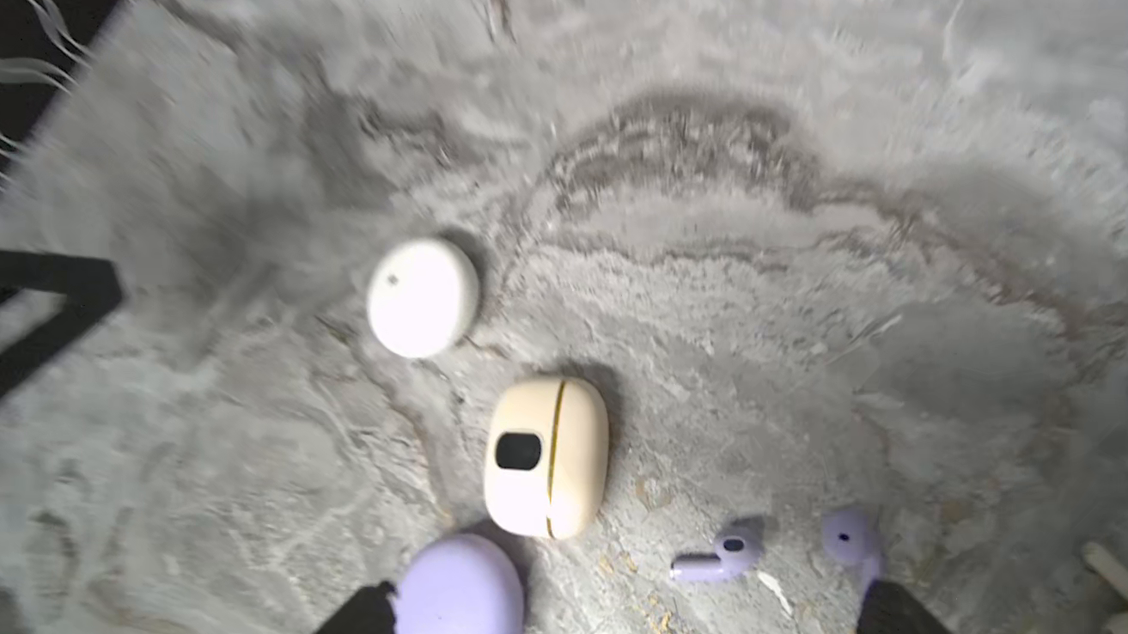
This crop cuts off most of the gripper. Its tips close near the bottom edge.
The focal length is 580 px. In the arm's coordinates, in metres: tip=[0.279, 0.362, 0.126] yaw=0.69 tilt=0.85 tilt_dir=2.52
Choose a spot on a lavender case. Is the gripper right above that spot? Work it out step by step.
Lavender case: pixel (458, 616)
Going straight down, the gripper lands at: (713, 563)
Offset right in the picture ≈ -0.087 m
Offset up in the picture ≈ -0.016 m
Picture right, in the arm's axes = (cos(yaw), sin(yaw)) = (cos(0.69), sin(0.69)) = (0.771, 0.637)
Picture up, in the arm's axes = (-sin(yaw), cos(yaw)) = (-0.637, 0.771)
Move = offset right × picture right + offset up × picture up = -0.087 × (0.771, 0.637) + (-0.016) × (-0.637, 0.771) = (-0.057, -0.068) m
Goal = tip + move = (0.279, 0.362) + (-0.057, -0.068) = (0.222, 0.294) m
Length of the move = √((-0.057)² + (-0.068)²) = 0.089 m
Lined up (within 0.02 m)? 0.089 ≥ 0.02, so no
